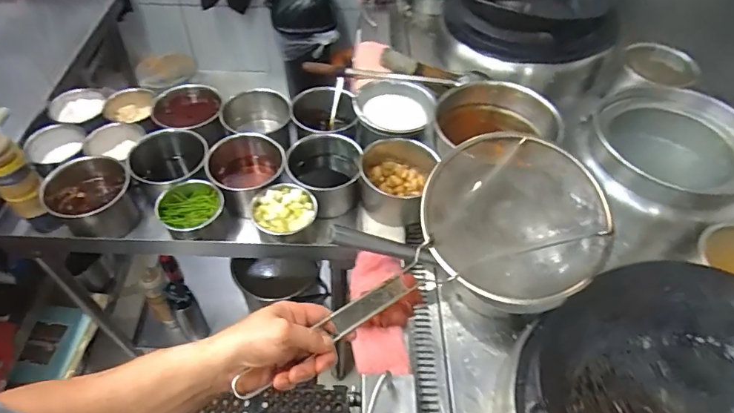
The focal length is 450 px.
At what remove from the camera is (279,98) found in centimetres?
102.6

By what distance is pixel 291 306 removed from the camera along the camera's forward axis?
1.485ft

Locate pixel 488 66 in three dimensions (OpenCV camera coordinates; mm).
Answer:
(350, -406, 1356)

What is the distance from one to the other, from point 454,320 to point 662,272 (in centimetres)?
33.4

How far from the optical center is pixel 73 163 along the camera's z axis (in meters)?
0.85

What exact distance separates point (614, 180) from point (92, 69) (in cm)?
207.8

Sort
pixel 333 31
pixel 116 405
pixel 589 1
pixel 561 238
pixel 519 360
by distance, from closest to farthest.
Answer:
pixel 116 405 < pixel 561 238 < pixel 519 360 < pixel 589 1 < pixel 333 31

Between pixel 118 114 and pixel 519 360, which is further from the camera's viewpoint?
pixel 118 114

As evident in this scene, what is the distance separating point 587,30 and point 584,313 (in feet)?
2.90

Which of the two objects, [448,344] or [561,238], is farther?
[448,344]

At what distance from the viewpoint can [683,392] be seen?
0.69 m

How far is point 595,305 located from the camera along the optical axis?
0.70 m

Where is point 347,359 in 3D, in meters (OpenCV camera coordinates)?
(-0.065, 0.491, 1.417)

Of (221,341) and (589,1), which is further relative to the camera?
(589,1)

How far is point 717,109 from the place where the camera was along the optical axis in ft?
3.28

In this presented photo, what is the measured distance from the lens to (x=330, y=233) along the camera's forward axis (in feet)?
2.44

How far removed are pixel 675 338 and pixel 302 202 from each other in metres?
0.65

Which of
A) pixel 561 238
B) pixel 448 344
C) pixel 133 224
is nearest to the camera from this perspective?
pixel 561 238

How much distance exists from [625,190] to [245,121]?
34.19 inches

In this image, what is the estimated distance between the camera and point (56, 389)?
1.230ft

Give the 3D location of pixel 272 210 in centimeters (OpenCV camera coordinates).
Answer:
(-18.0, 0.8, 84.4)

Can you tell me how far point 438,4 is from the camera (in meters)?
1.65

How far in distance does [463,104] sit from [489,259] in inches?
18.57
